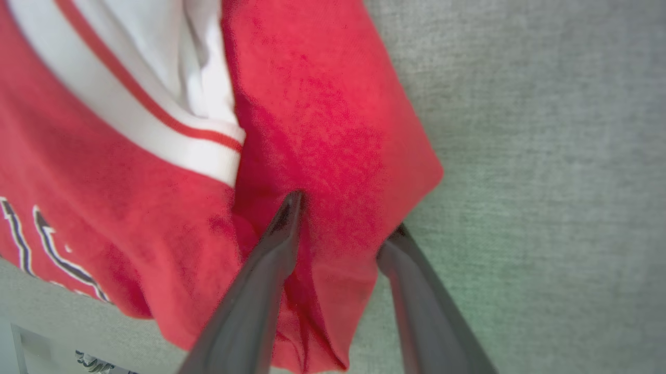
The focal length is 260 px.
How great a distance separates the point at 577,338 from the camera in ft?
0.277

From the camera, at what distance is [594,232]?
2.98 inches

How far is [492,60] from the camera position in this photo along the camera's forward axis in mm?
72

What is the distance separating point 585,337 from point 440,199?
7.2 centimetres

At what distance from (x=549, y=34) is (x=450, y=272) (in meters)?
0.080

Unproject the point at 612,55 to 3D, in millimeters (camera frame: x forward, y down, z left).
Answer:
(65, -35, -78)

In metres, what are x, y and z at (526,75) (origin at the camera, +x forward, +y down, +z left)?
(0.071, -0.031, -0.056)

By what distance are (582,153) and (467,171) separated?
3.1 centimetres

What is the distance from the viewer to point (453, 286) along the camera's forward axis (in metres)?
0.093

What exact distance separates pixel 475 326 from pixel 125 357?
0.221 meters

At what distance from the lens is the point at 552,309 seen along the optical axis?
85 mm

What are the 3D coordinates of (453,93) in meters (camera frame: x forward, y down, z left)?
(0.077, -0.028, -0.038)

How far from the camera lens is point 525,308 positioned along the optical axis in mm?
88

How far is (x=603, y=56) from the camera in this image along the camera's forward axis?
66 mm

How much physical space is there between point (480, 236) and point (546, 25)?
66mm

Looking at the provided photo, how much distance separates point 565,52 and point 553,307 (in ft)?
0.272

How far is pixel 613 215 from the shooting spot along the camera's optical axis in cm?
7.3

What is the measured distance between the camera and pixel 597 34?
0.213ft
